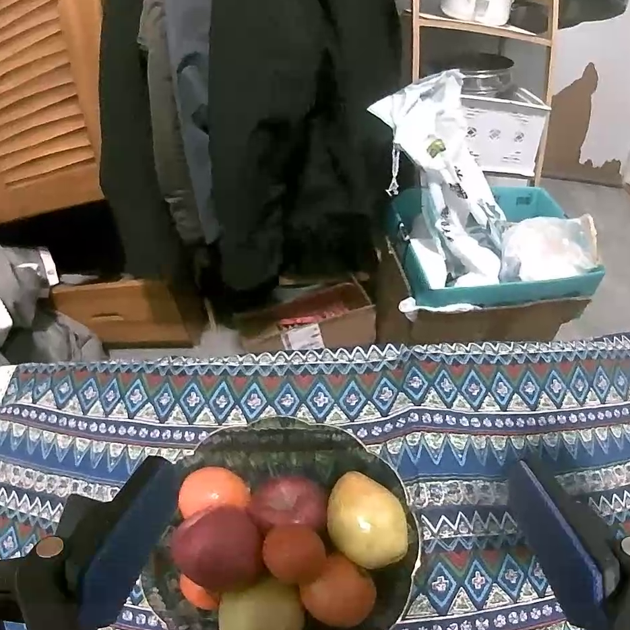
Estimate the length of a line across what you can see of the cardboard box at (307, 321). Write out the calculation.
Real size ≈ 29.5 cm
Edges: (240, 332), (375, 310)
Size in pixels = sqrt((375 - 240)^2 + (332 - 310)^2) = 137 px
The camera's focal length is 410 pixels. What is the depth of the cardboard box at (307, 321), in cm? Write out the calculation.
Depth = focal length * real size / size in pixels = 410 * 29.5 / 137 = 88.3 cm
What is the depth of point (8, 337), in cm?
64.5
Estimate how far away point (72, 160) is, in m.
0.57
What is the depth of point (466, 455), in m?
0.39
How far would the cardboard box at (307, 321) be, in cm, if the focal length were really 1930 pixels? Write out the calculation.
Depth = focal length * real size / size in pixels = 1930 * 29.5 / 137 = 415.6 cm
